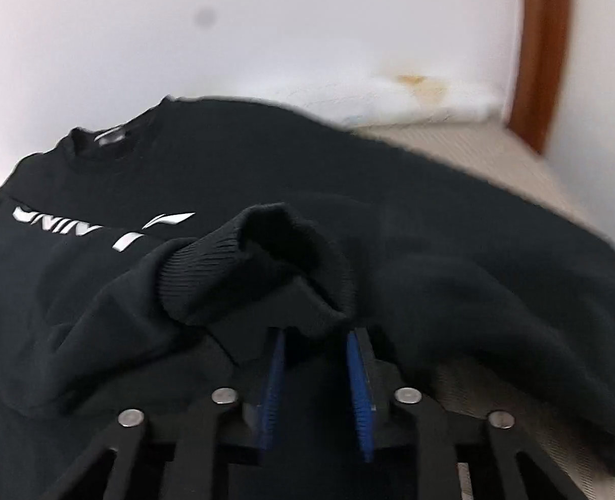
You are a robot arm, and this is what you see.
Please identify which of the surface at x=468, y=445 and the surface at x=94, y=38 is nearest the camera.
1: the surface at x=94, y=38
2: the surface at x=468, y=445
2
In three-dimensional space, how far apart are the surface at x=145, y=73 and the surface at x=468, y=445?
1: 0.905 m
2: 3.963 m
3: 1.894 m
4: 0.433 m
4
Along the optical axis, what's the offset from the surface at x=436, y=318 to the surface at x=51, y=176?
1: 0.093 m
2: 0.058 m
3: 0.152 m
3
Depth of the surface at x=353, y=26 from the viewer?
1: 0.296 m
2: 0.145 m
1
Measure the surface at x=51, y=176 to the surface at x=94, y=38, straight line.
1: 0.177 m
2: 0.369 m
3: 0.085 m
1
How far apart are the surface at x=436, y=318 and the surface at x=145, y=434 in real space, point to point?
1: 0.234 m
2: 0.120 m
2
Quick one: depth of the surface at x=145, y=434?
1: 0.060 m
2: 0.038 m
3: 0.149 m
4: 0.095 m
1
